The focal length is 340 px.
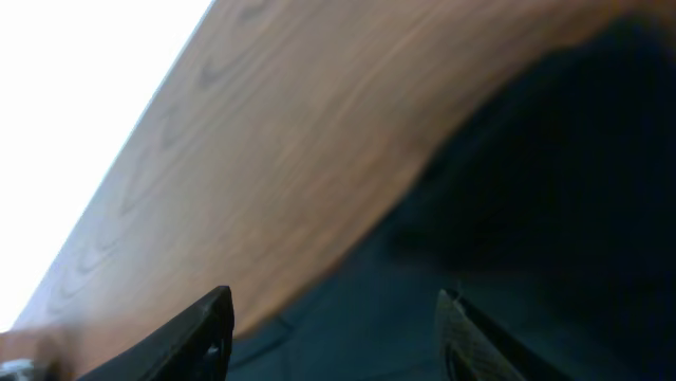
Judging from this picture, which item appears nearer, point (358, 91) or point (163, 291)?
point (358, 91)

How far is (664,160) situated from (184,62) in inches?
15.98

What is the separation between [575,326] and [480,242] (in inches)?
1.68

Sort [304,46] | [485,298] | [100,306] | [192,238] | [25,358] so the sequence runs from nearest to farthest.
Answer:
[485,298] < [304,46] < [192,238] < [100,306] < [25,358]

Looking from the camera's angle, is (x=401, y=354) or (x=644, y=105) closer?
(x=644, y=105)

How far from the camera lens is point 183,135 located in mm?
357

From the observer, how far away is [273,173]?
0.25 meters

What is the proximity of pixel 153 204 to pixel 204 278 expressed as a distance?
146mm

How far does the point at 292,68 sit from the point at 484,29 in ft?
0.45

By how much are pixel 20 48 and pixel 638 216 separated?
0.49 m

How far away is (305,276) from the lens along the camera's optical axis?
21.1 cm

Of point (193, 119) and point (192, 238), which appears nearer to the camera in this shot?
point (192, 238)

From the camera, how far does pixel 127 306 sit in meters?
0.40

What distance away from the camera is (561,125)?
0.428 ft

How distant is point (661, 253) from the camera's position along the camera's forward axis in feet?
0.35

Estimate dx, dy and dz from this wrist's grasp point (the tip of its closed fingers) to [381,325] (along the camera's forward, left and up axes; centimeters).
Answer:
(7.6, -2.4, -3.3)

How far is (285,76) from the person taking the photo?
0.25 m

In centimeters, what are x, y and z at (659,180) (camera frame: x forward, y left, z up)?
(11.0, -10.5, 0.3)

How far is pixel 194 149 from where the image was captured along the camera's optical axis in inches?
13.16

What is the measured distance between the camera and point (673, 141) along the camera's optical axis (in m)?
0.11

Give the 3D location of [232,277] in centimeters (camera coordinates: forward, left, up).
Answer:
(26.3, 7.8, -6.8)

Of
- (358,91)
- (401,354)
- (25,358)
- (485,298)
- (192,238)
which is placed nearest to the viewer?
(485,298)

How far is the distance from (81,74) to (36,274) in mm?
600

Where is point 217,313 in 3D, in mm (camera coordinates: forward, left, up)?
(81, 28, -30)

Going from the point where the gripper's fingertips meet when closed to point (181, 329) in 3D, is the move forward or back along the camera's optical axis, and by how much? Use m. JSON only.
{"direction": "back", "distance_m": 0.028}

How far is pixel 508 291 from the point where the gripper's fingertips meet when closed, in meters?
0.08

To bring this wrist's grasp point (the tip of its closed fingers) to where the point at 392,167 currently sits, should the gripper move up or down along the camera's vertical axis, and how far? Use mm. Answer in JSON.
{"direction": "up", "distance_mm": 46}
